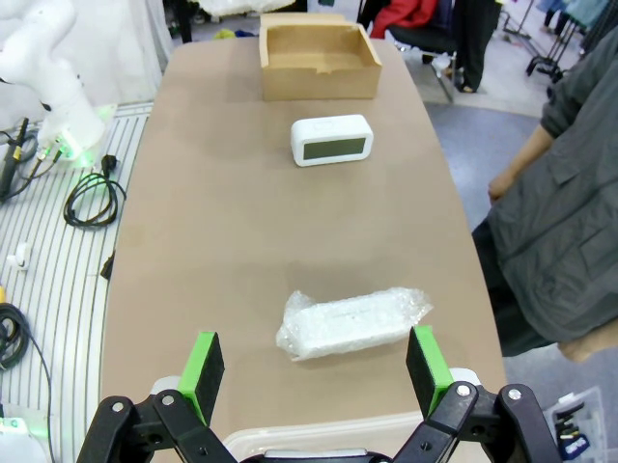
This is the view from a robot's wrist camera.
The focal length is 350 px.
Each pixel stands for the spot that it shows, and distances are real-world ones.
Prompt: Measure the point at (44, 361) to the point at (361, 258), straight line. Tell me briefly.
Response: It comes to 646 mm.

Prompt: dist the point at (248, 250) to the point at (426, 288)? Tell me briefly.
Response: I'd say 278 mm.

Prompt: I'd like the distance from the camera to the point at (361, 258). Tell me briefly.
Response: 535 mm from the camera.

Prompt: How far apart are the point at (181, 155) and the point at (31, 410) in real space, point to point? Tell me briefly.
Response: About 597 mm apart.

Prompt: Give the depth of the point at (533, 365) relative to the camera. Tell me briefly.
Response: Roughly 1325 mm from the viewpoint.

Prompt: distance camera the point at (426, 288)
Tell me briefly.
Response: 516 mm.

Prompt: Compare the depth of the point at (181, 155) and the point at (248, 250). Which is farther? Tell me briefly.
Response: The point at (181, 155), by depth.

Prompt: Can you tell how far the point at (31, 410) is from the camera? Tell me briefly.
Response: Maybe 471 mm.

